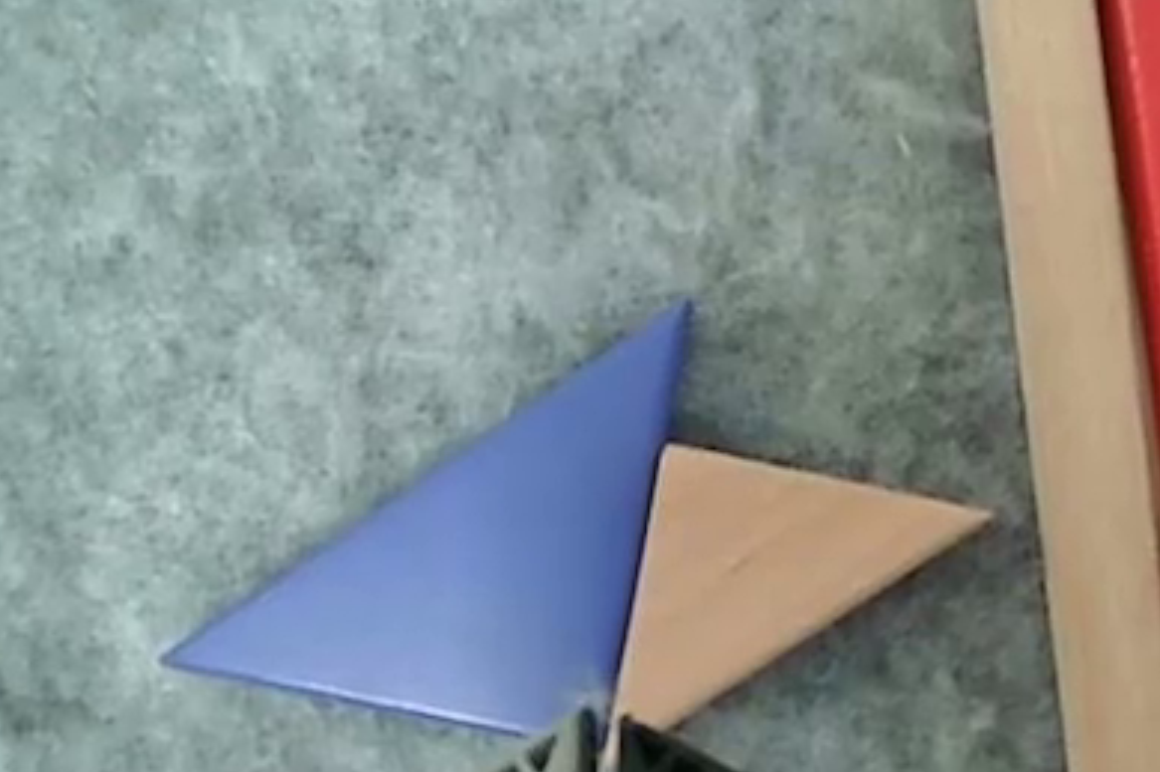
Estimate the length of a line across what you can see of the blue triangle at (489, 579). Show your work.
Real span ≈ 2.6 cm
Edge pixels: (422, 479), (577, 708)
Apparent span = √((577 − 422)² + (708 − 479)²) = 277 px
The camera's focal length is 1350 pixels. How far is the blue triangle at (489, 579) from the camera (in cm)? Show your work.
Depth = focal length × real span / apparent span = 1350 × 2.6 / 277 = 12.7 cm
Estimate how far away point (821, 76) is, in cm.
12.9
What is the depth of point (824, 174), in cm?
13.0
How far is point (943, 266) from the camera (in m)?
0.131
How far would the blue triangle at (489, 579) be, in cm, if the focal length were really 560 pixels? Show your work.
Depth = focal length × real span / apparent span = 560 × 2.6 / 277 = 5.3 cm
